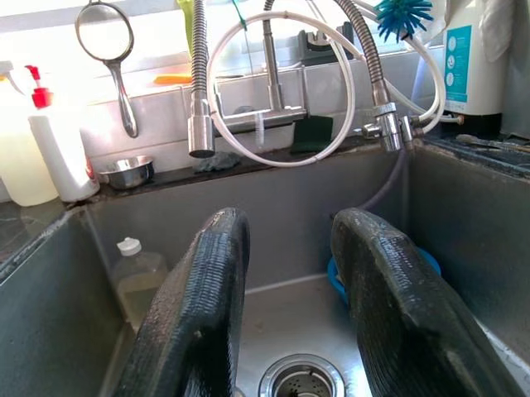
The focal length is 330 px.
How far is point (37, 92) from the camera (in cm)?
45.1
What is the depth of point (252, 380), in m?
0.43
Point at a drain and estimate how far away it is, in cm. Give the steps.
Location: (301, 375)
Edge pixels: (263, 375), (339, 375)
Span in the image = 339 - 263 = 76 px
Physical span ≈ 10.1 cm
Distance from the camera = focal length * physical span / span in the image = 330 * 10.1 / 76 = 43.9 cm
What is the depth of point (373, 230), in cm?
7.9
